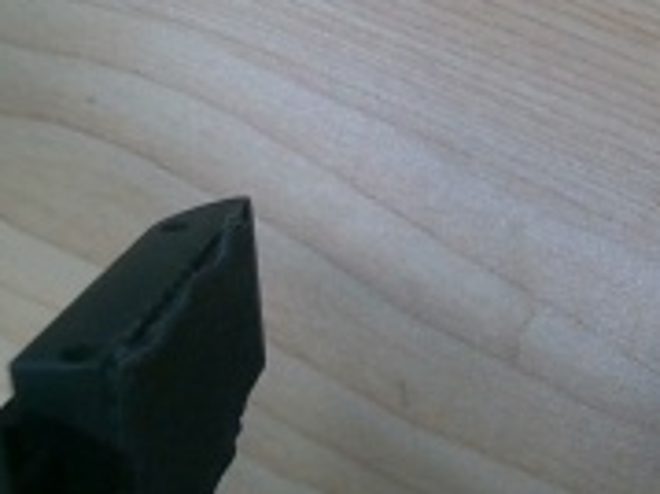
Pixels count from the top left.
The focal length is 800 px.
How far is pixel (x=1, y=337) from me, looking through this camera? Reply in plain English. In camera coordinates, pixel (x=1, y=337) has a depth of 13.3 cm.
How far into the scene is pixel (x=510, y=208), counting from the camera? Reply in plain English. From the viewpoint of this photo, pixel (x=510, y=208) is 12.7 cm away.
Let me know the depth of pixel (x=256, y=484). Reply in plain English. Along the camera's viewing axis, pixel (x=256, y=484) is 11.7 cm out.
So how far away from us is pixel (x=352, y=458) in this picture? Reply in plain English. The depth of pixel (x=352, y=458) is 11.6 cm.
